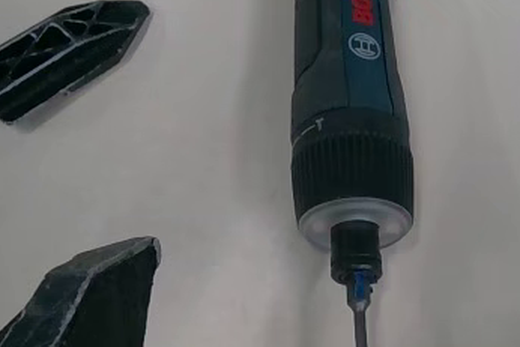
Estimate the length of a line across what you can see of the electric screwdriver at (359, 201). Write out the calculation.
Physical span ≈ 3.3 cm
Edges: (293, 201), (414, 201)
Apparent span = 414 − 293 = 121 px
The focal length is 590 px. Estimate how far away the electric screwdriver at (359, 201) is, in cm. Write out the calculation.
Distance = focal length × physical span ÷ apparent span = 590 × 3.3 ÷ 121 = 16.1 cm
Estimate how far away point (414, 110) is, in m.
0.20
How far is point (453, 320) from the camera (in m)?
0.17
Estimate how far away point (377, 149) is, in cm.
16.0
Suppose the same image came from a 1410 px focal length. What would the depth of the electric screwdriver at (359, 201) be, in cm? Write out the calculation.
Distance = focal length × physical span ÷ apparent span = 1410 × 3.3 ÷ 121 = 38.5 cm
